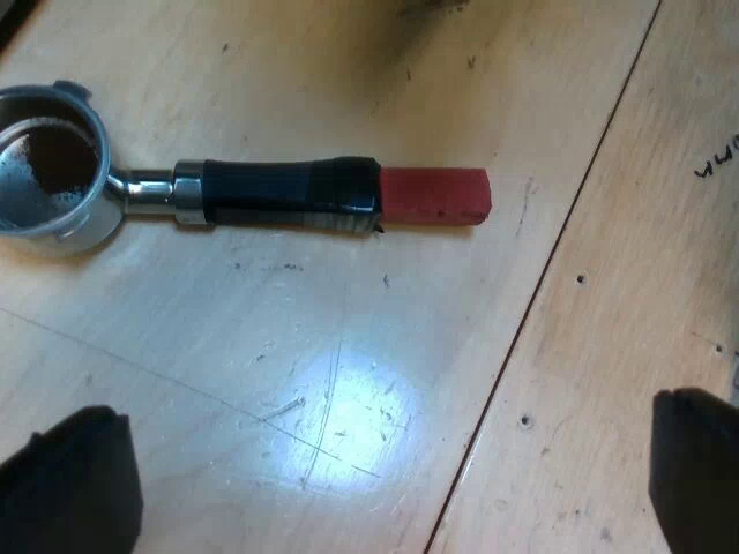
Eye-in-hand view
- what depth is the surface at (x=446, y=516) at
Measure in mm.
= 274
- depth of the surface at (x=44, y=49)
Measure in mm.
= 307
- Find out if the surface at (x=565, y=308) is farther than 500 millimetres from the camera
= Nope
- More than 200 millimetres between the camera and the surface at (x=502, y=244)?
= Yep
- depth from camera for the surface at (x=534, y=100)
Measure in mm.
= 334
